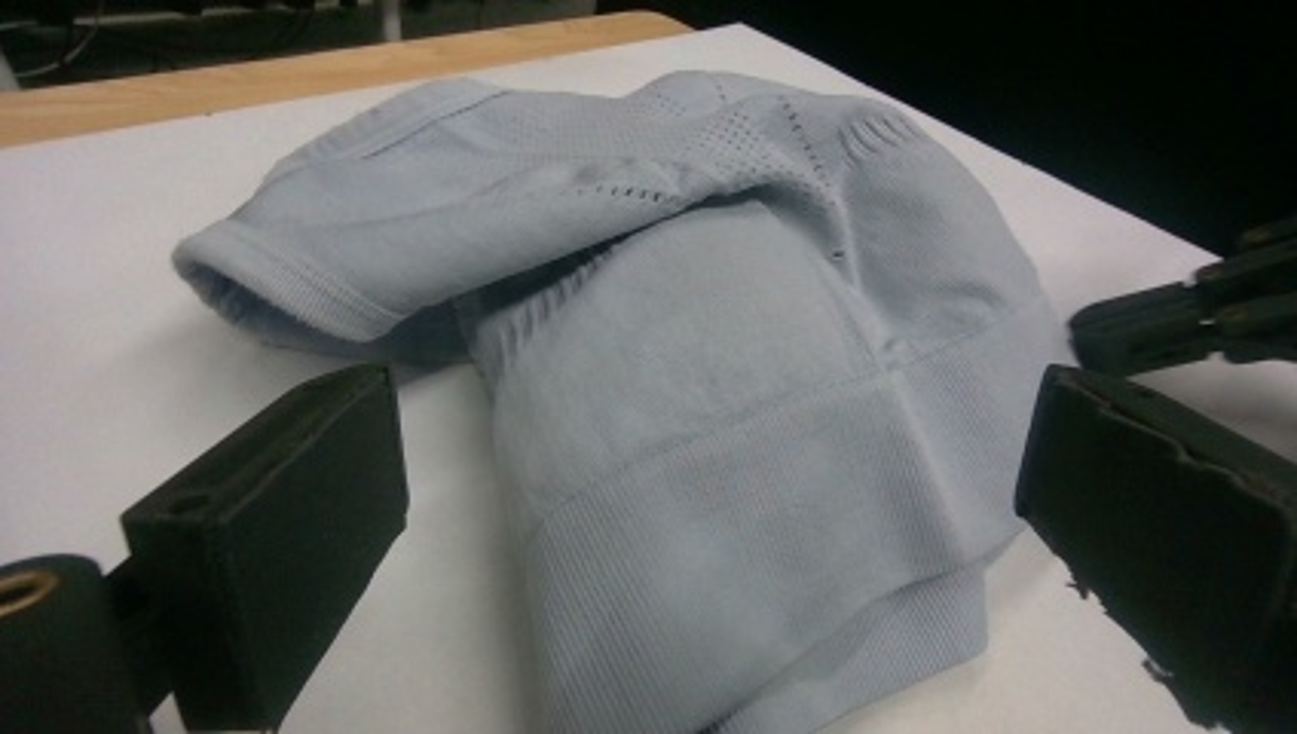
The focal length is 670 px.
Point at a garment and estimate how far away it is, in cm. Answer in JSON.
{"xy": [717, 267], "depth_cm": 17.9}
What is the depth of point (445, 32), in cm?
196.8
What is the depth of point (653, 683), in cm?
13.4
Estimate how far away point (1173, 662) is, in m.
0.06
